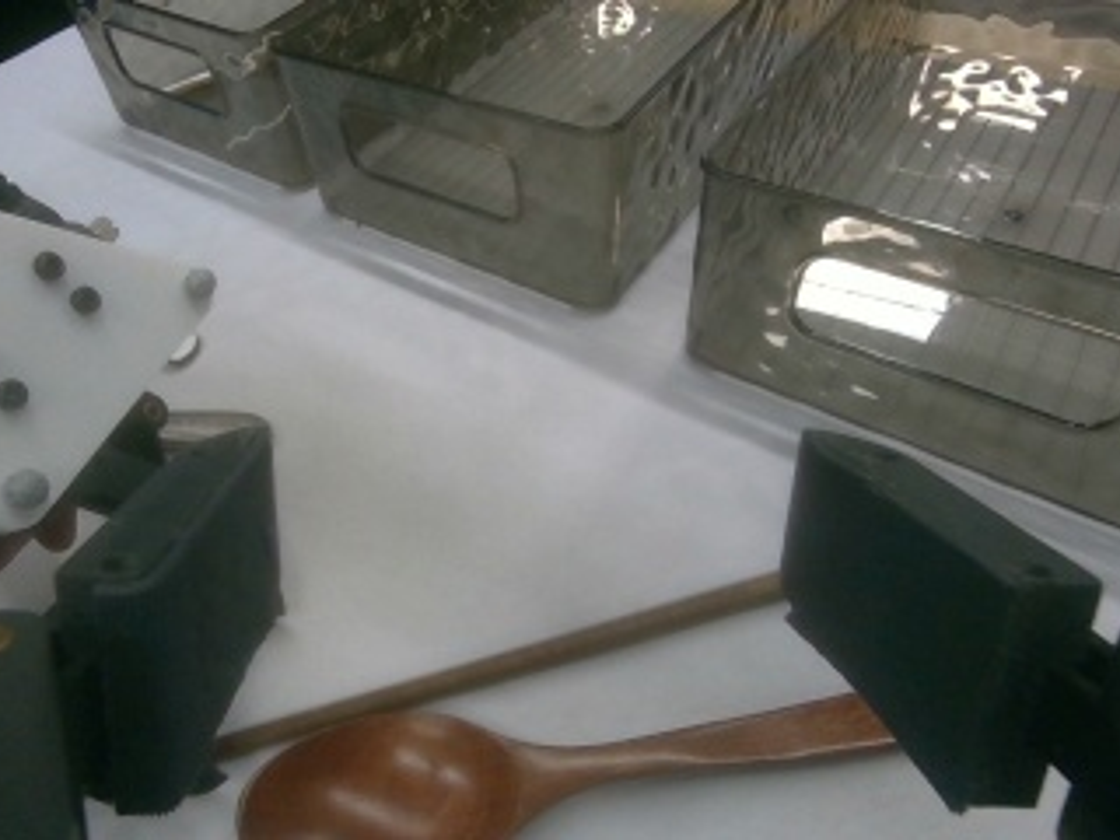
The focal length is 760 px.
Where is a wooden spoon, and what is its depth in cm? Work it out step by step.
Location: (491, 778)
Opposite edges: (251, 783), (800, 761)
Size in pixels = sqrt((800 - 251)^2 + (783 - 761)^2) = 549 px
Actual size: about 12.9 cm
Depth = focal length * actual size / size in pixels = 760 * 12.9 / 549 = 17.9 cm
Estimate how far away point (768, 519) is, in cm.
22.5
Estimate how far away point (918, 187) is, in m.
0.31
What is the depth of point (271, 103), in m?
0.33
